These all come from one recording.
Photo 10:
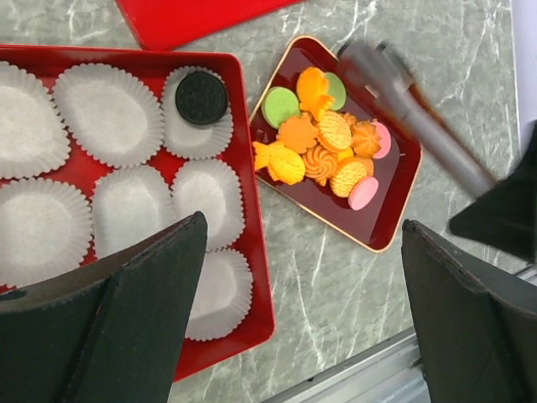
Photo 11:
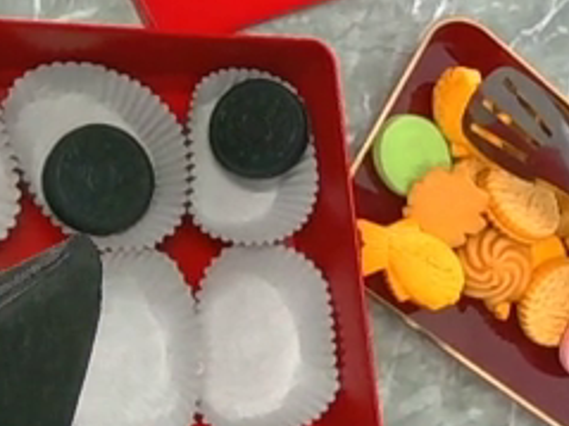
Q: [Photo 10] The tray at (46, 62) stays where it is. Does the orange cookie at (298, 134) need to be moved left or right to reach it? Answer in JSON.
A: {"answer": "left"}
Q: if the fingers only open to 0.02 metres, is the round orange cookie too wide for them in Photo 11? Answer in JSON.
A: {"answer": true}
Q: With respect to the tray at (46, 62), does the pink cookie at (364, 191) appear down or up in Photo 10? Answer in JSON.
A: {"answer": "down"}
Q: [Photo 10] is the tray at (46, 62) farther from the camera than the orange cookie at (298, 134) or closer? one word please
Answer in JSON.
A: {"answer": "closer"}
